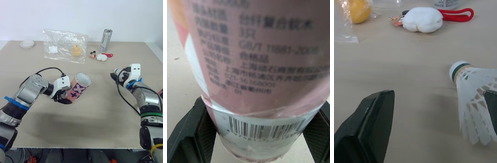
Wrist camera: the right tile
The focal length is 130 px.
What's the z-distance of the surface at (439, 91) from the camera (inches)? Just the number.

5.7

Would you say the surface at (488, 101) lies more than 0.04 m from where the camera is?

yes

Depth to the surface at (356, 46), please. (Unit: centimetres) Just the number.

25.7

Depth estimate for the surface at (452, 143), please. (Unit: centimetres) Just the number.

9.3

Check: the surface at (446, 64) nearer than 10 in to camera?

yes

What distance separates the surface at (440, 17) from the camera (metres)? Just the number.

0.227

